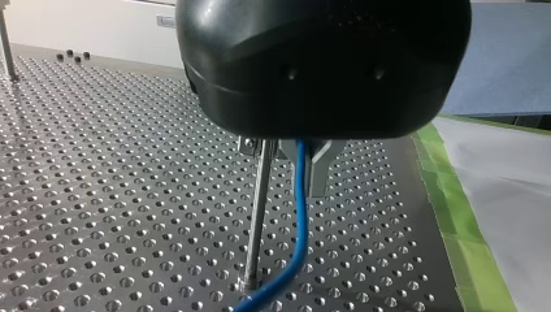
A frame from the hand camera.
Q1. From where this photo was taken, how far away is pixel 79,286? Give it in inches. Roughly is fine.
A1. 10

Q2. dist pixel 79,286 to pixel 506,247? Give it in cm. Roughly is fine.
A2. 35

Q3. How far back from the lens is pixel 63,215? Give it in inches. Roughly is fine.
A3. 12

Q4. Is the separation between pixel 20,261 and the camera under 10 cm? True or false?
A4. false

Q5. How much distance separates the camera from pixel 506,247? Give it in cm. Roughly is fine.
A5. 36

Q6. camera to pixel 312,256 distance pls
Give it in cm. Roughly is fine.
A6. 31

